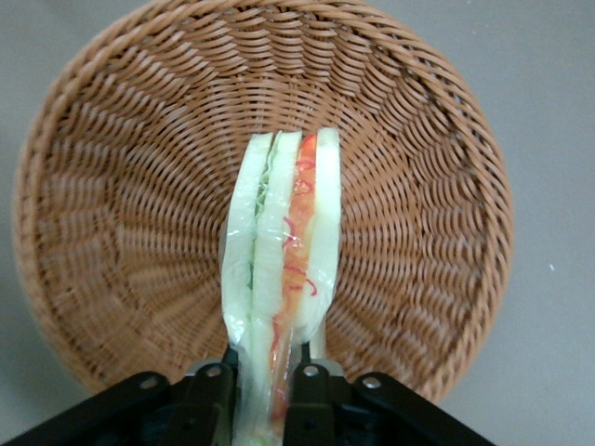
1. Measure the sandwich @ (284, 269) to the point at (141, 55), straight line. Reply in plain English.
Straight line: 153 mm.
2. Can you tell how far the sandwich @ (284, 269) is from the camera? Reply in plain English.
Roughly 138 mm from the viewpoint.
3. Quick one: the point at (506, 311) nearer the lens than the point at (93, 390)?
No
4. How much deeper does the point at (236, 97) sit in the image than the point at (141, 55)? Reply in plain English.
I'd say 37 mm.
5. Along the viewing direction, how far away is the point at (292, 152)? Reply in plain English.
Its depth is about 156 mm.
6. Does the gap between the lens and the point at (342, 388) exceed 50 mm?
Yes
